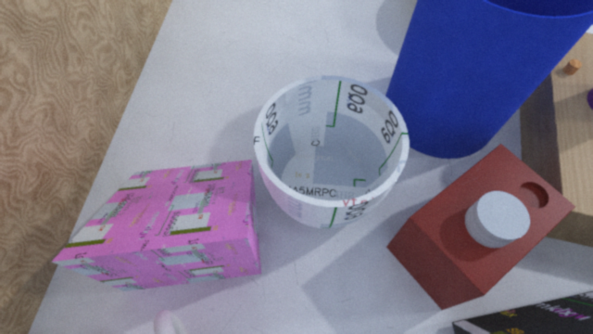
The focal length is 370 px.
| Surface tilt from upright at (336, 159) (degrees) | 90 |
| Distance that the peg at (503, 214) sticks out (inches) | 0.6 |
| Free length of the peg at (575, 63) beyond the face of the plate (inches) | 0.3 |
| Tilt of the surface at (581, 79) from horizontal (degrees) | 0 |
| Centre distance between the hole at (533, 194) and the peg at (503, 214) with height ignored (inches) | 1.4 |
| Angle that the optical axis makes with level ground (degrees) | 62 |
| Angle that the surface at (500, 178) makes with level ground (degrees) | 0 |
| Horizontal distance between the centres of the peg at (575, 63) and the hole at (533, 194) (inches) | 5.3 |
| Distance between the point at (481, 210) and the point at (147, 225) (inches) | 7.3 |
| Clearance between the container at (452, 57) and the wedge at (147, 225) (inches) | 4.8 |
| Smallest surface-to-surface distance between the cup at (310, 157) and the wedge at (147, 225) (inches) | 0.4 |
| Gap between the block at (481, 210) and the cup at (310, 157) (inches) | 0.8 |
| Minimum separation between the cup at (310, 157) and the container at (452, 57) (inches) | 1.2 |
